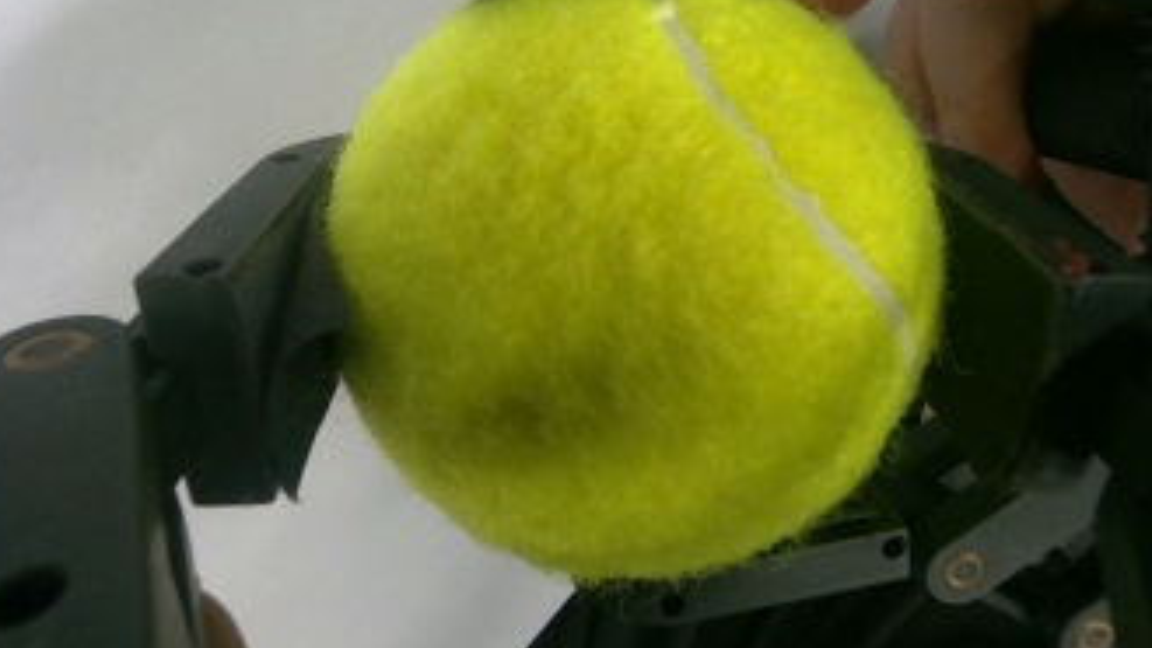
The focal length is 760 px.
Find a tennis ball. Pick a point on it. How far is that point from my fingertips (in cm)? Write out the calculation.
Where the fingertips would meet: pixel (615, 202), depth ≈ 10.8 cm
Tennis ball: pixel (635, 236), depth ≈ 5.7 cm
Ahead = object depth - fingertip depth = 5.7 - 10.8 = -5.1 cm
Right of the fingertips ≈ -0.1 cm
Down from the fingertips ≈ 0.5 cm
Straight-line distance = √(ahead² + right² + down²) = √((-5.1)² + (-0.1)² + 0.5²) = 5.1 cm
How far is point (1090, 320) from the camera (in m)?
0.065
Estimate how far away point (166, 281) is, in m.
0.063
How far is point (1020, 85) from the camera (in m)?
0.146
